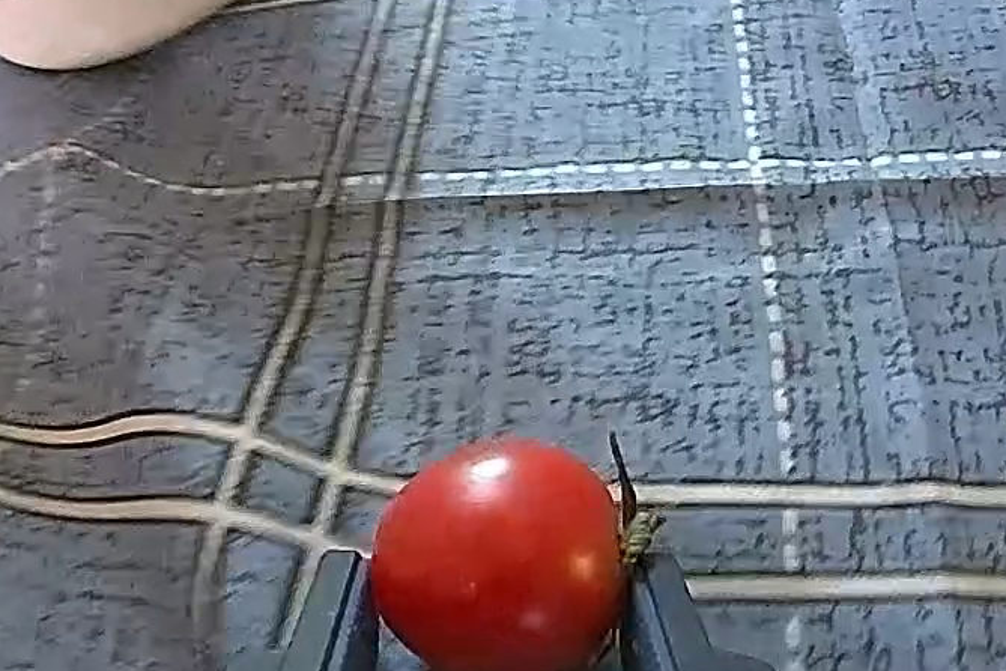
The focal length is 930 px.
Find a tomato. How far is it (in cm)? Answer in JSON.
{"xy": [499, 561], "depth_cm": 10.7}
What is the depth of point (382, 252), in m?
0.178
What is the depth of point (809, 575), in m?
0.126
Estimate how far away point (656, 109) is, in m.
0.186
